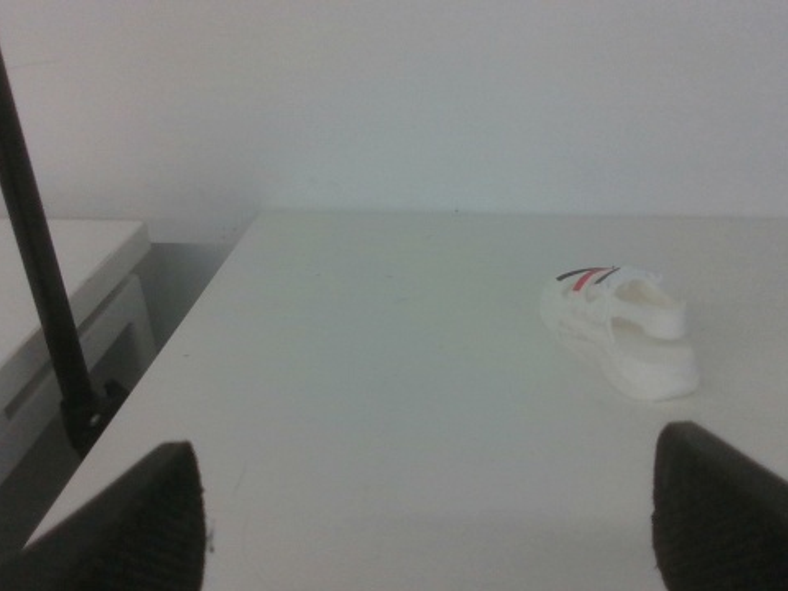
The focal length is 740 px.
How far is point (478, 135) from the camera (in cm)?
60.5
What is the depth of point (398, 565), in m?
0.30
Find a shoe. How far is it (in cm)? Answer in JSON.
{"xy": [621, 327], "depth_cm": 42.0}
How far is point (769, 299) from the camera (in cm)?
49.3
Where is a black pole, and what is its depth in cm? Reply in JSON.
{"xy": [33, 230], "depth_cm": 42.7}
